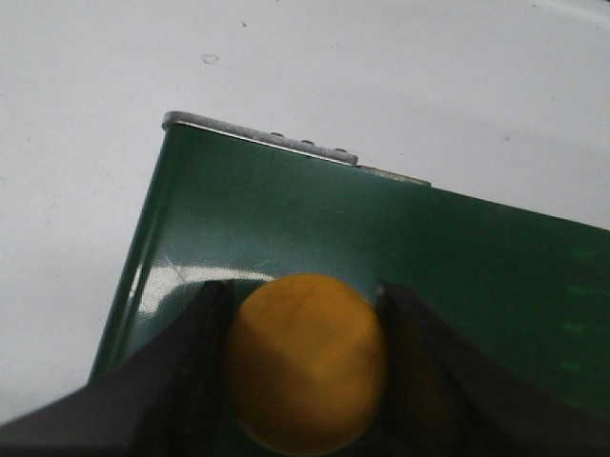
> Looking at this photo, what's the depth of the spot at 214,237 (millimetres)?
180 mm
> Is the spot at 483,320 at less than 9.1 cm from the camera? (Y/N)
N
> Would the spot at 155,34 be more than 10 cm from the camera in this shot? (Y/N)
Y
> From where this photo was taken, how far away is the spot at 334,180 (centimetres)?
19.0 cm
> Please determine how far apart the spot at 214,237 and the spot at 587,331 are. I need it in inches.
6.1 in
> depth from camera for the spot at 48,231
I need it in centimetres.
23.9 cm
